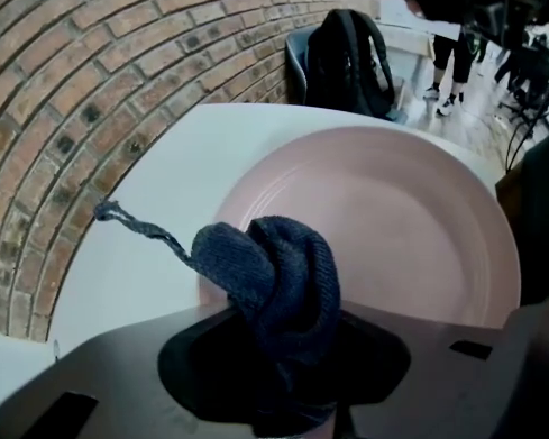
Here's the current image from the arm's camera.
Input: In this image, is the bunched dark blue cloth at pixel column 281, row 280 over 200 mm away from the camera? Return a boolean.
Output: false
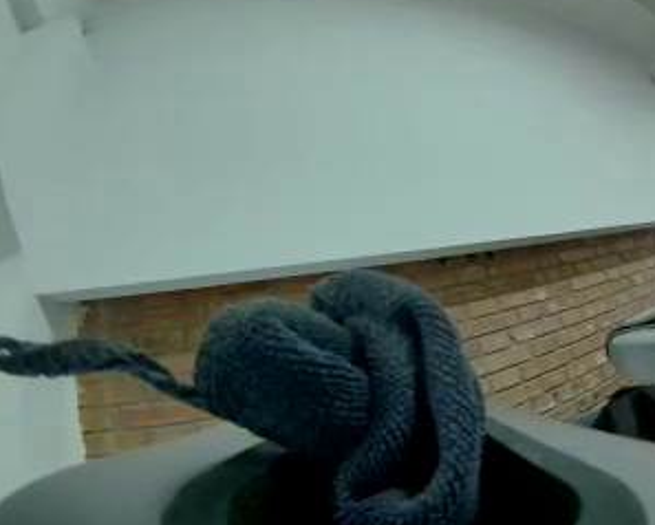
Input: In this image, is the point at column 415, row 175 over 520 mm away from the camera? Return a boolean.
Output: true
